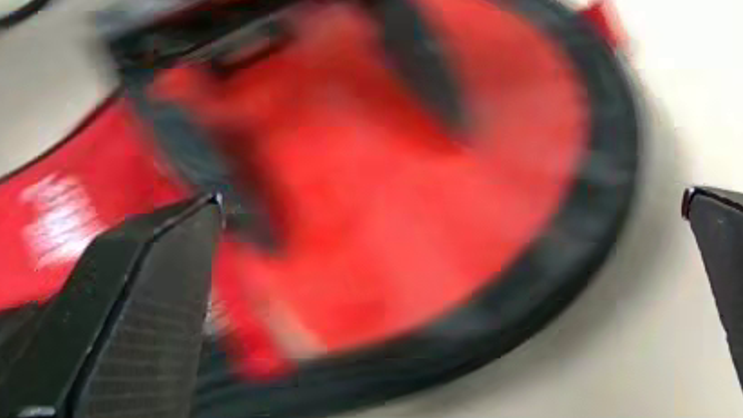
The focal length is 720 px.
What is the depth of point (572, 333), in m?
0.221
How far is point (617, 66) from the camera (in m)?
0.255
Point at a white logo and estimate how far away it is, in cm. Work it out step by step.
Pixel: (65, 227)
Edges: (26, 236), (90, 204)
Span in the image = sqrt((90 - 26)^2 + (236 - 204)^2) = 72 px
Actual span ≈ 2.3 cm
Depth = focal length * actual span / span in the image = 720 * 2.3 / 72 = 23.0 cm
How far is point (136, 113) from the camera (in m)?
0.210
